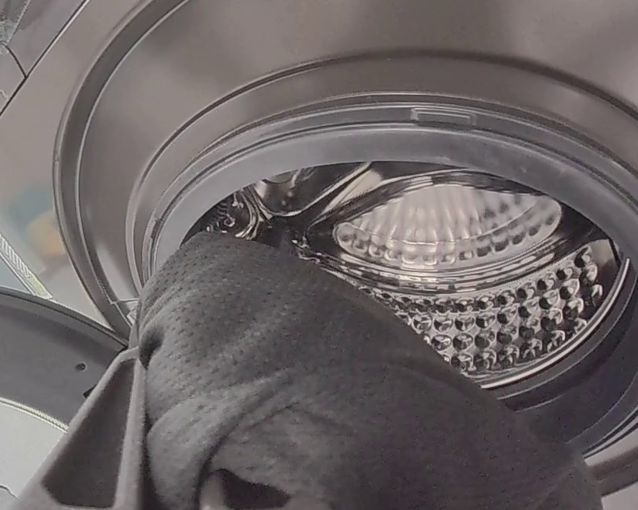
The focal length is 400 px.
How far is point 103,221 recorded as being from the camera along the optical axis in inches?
9.75

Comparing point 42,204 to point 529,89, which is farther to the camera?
point 42,204

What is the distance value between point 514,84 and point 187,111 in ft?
0.441

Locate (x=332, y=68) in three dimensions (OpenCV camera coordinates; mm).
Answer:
(8, -68, 144)

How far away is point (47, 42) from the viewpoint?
0.474 feet

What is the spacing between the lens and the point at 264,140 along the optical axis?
6.53 inches

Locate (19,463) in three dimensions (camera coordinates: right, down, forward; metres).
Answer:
(-0.223, 0.193, 0.269)

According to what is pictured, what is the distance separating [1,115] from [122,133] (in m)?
0.096

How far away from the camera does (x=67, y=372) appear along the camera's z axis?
281mm

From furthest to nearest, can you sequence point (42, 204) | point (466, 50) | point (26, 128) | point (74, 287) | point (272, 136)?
1. point (74, 287)
2. point (42, 204)
3. point (26, 128)
4. point (272, 136)
5. point (466, 50)

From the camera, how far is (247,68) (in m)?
0.150

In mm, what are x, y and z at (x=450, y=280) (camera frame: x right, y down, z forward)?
(177, 37, 579)

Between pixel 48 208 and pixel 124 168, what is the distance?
0.095 m

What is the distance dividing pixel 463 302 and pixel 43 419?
498 millimetres

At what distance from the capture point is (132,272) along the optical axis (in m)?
0.280

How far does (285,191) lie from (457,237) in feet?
0.776

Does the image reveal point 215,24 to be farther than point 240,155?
No

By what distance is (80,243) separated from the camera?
0.893ft

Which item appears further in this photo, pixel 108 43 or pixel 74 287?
pixel 74 287

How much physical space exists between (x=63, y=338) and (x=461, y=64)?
31.2 cm

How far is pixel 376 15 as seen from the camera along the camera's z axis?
0.126m

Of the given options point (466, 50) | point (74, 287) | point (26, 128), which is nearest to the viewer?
point (466, 50)

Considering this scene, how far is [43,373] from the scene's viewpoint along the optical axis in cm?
27.2
